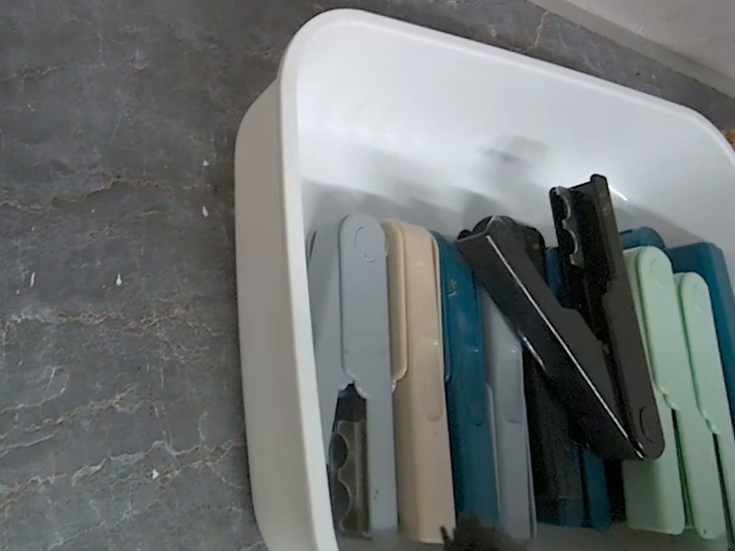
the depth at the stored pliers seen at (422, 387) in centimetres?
32.3

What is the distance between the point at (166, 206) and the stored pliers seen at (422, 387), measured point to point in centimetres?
14.3

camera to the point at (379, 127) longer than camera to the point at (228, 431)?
Yes.

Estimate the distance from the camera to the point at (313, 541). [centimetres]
22.6

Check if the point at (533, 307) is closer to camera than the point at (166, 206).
No.

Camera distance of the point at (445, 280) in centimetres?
35.4

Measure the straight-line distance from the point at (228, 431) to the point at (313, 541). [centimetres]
7.9

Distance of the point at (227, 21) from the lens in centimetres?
33.8

